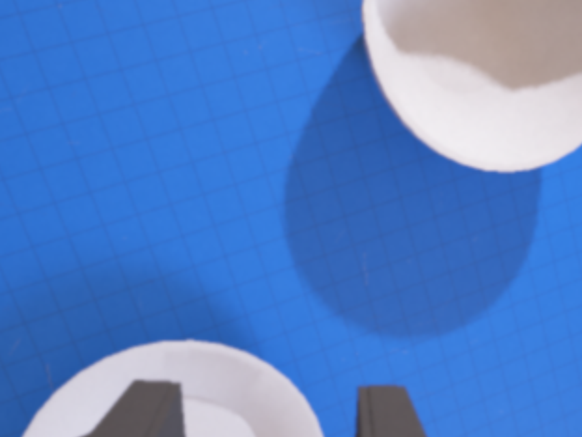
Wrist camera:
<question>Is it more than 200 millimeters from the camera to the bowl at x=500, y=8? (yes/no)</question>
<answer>Yes.</answer>
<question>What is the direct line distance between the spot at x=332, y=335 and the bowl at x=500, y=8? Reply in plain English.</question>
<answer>185 millimeters or so.</answer>
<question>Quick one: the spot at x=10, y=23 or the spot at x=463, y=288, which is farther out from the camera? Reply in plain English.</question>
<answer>The spot at x=463, y=288, I'd say.</answer>
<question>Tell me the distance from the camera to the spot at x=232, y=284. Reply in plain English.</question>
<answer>I'd say 268 millimeters.</answer>
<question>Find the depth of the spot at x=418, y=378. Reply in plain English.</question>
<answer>I'd estimate 285 millimeters.</answer>
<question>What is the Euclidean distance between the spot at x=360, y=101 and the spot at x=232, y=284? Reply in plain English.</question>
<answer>Around 109 millimeters, point to point.</answer>
